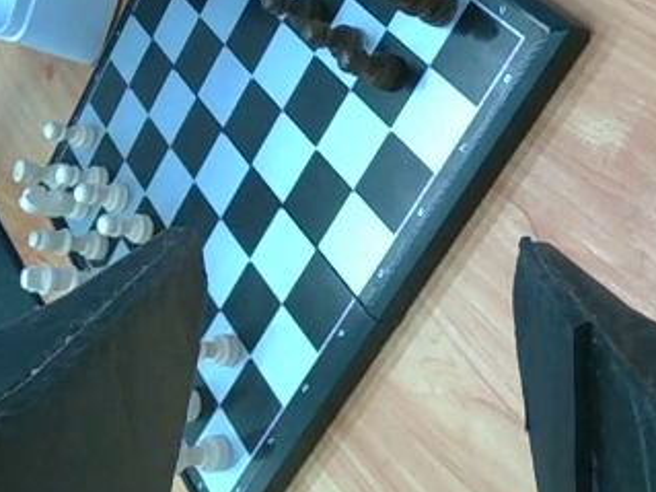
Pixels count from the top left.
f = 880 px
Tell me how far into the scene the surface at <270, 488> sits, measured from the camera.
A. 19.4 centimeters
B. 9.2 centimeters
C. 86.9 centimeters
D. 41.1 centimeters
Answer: D
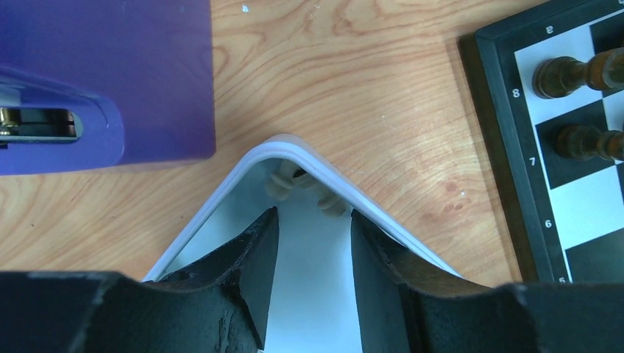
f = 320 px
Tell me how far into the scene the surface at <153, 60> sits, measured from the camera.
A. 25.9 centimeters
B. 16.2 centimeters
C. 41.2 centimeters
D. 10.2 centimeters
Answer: D
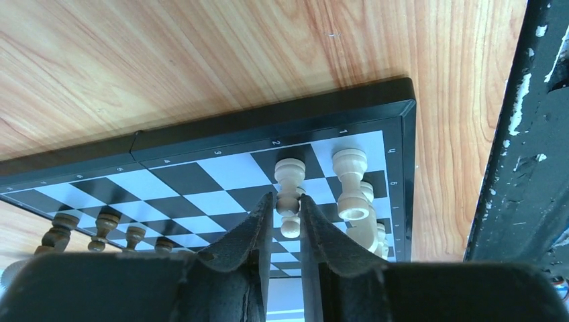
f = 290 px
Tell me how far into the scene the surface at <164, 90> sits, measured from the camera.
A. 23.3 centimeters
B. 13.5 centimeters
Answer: B
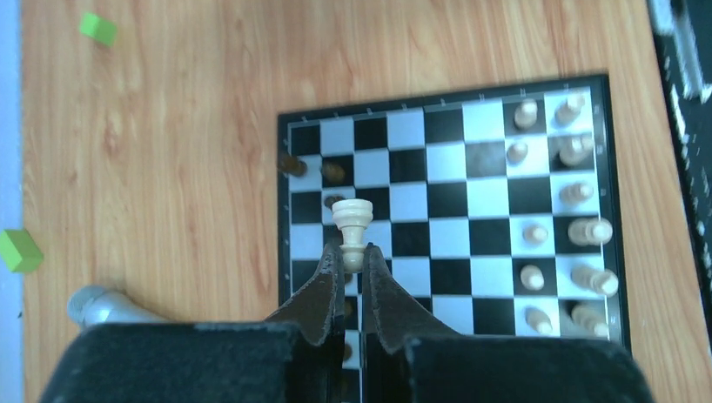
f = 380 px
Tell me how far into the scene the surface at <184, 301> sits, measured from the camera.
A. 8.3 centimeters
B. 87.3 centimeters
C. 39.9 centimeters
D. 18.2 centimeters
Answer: C
